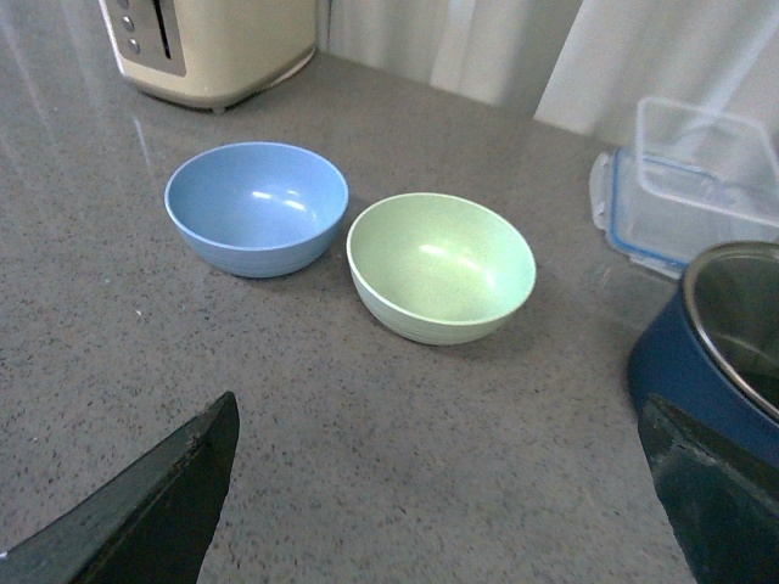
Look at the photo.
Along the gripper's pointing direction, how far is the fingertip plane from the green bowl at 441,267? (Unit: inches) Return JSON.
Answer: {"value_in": 11.1}
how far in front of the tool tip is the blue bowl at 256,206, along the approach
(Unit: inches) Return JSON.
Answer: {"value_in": 12.6}
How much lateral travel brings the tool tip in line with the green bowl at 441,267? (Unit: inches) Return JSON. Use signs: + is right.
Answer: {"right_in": 1.3}
